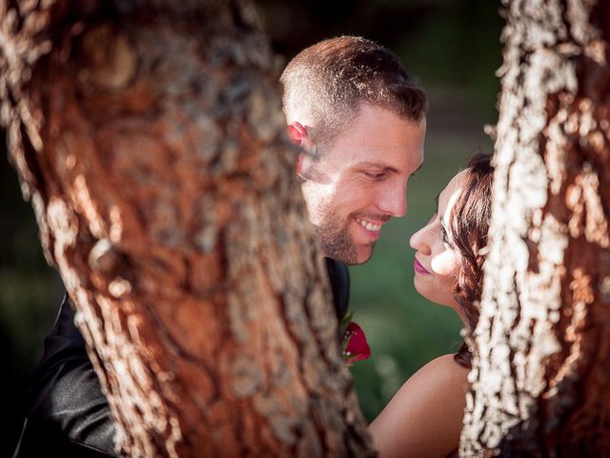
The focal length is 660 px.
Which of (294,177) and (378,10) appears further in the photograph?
(378,10)

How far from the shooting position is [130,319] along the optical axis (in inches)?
47.6

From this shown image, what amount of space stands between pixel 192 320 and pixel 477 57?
29.0 feet

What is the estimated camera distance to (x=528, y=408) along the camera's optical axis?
56.4 inches

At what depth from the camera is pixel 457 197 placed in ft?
8.43

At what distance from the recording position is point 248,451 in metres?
1.29

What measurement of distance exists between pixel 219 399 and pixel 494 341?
64 cm

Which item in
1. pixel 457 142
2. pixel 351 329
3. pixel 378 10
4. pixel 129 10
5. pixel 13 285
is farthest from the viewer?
pixel 457 142

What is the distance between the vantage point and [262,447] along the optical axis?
1293mm

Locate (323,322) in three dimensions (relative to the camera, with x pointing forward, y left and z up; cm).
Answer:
(133, -4, -19)

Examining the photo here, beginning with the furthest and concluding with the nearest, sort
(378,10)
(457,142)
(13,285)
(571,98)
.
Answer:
(457,142)
(378,10)
(13,285)
(571,98)

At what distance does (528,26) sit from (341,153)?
178cm

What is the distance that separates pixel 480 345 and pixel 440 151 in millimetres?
9751

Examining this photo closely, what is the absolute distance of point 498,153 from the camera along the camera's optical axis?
4.72 ft

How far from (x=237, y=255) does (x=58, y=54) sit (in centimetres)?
44

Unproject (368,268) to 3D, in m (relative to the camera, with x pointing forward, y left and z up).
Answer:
(8.32, -0.80, -0.50)

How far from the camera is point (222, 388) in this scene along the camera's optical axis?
123 cm

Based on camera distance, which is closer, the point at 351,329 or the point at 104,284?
the point at 104,284

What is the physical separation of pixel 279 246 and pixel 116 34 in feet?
1.50

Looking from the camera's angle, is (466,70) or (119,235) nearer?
(119,235)

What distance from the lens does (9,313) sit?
534 centimetres

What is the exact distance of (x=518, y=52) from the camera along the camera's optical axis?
4.40 feet

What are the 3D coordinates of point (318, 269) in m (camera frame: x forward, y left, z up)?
(1.32, -0.03, -0.08)
